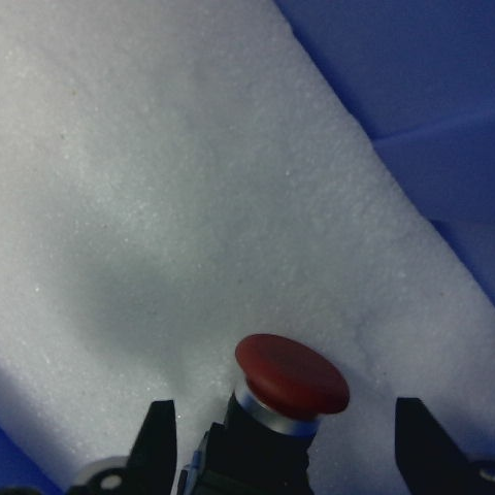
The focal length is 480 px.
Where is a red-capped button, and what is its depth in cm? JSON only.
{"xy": [292, 378], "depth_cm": 14.2}
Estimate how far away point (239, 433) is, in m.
0.150
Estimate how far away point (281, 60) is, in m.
0.159
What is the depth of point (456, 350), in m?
0.172
